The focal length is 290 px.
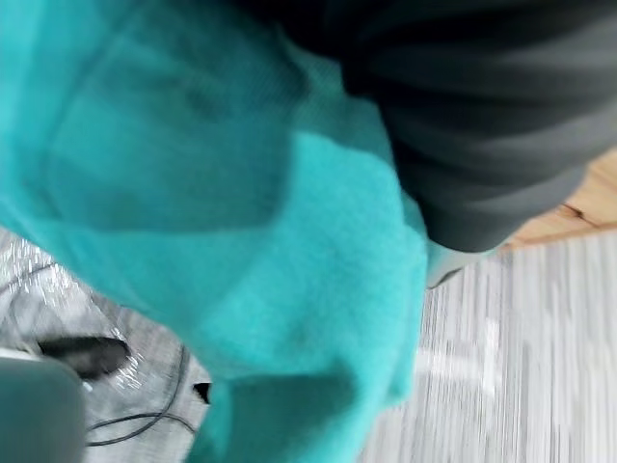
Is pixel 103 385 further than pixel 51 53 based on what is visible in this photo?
Yes

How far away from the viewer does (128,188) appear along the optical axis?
0.066 metres

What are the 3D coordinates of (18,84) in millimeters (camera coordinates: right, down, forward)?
(-66, -34, 63)

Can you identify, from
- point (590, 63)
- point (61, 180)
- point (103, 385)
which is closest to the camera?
point (590, 63)

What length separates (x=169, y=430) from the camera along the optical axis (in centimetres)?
59.2

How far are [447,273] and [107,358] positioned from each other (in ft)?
2.298

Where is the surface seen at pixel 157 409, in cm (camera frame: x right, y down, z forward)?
(-32.2, 34.2, 59.1)

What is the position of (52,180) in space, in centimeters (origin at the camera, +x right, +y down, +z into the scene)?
(-6.1, -1.4, 6.7)

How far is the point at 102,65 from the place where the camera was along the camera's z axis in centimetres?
6.2

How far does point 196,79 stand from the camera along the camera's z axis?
0.063m

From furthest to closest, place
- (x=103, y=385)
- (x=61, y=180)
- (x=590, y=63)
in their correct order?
(x=103, y=385) → (x=61, y=180) → (x=590, y=63)

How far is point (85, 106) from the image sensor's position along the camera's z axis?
6.3 cm

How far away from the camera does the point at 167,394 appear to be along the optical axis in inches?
23.69

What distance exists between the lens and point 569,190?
0.236 feet

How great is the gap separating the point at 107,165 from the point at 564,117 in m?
0.094

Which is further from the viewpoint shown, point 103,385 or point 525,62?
point 103,385

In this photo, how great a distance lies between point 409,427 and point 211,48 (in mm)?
914

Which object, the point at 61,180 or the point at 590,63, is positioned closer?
the point at 590,63

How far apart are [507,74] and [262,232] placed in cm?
5.3

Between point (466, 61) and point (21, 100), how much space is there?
0.302 feet

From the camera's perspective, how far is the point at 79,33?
0.203 feet

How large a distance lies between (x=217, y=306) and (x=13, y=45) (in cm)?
7.1

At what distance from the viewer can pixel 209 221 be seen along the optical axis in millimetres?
66
